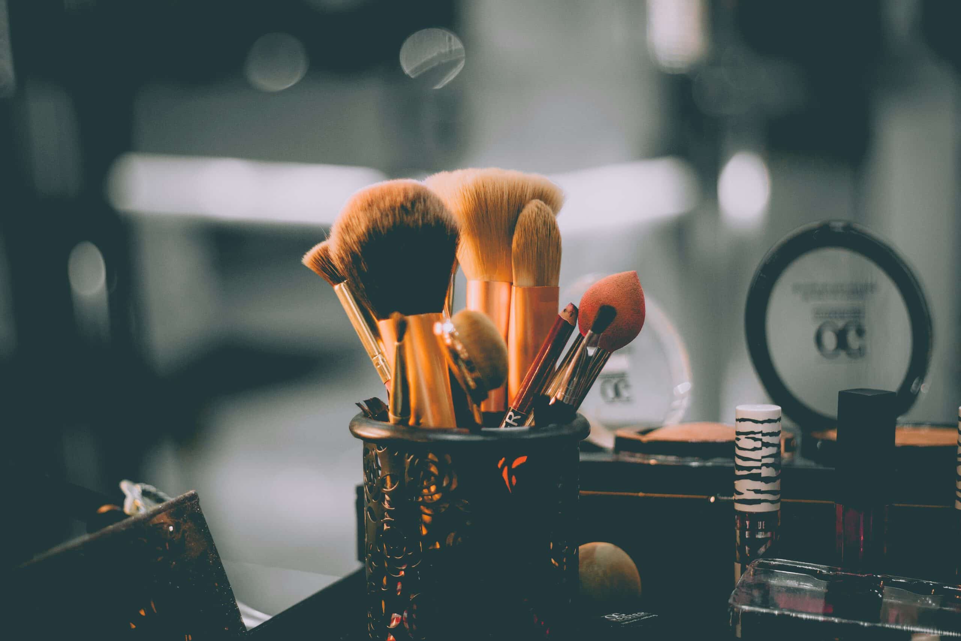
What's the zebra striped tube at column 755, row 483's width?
16 millimetres
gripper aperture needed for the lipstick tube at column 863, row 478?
20 millimetres
